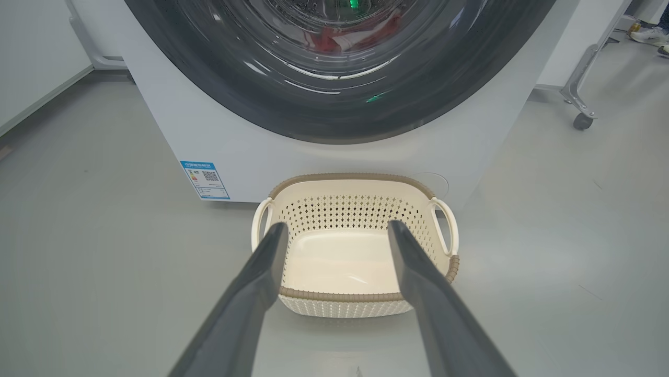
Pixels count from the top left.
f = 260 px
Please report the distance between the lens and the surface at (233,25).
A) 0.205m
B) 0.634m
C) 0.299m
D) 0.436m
C)
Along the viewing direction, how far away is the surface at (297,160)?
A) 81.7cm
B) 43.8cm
B)
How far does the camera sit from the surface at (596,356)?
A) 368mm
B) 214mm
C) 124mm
A)
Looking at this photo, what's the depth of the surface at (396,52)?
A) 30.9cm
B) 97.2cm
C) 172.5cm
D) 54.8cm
A)
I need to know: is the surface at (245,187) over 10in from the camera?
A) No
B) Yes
B)
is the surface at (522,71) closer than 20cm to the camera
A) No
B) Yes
A)
